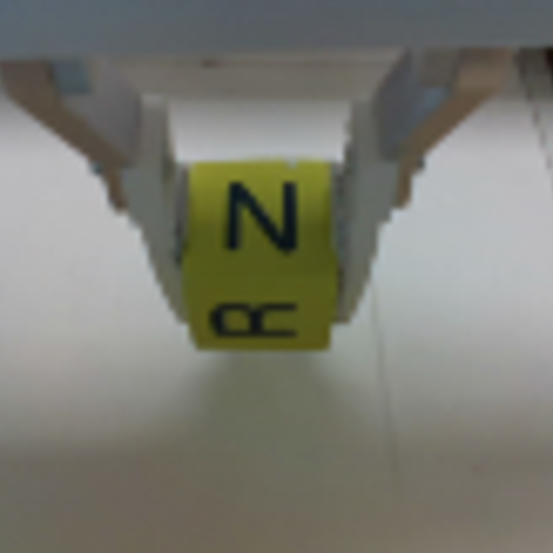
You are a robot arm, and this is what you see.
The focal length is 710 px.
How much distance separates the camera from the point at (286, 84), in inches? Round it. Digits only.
12

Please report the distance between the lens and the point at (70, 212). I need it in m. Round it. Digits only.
0.25

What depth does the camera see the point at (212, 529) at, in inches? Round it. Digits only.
8

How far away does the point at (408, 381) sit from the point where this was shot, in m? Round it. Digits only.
0.22

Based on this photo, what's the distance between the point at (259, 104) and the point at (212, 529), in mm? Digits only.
166

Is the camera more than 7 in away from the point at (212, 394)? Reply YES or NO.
YES

